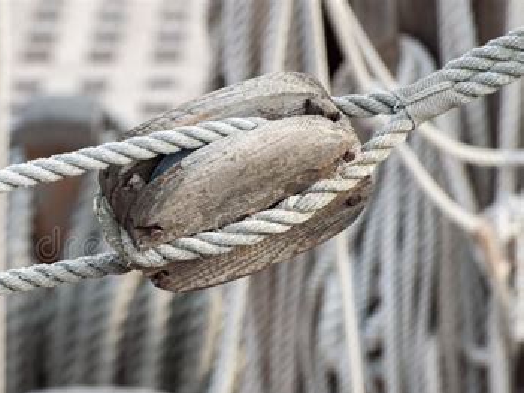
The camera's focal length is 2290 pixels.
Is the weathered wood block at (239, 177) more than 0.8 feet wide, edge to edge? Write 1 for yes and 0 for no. 0
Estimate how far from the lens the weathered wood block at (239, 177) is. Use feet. Around 5.6 feet.
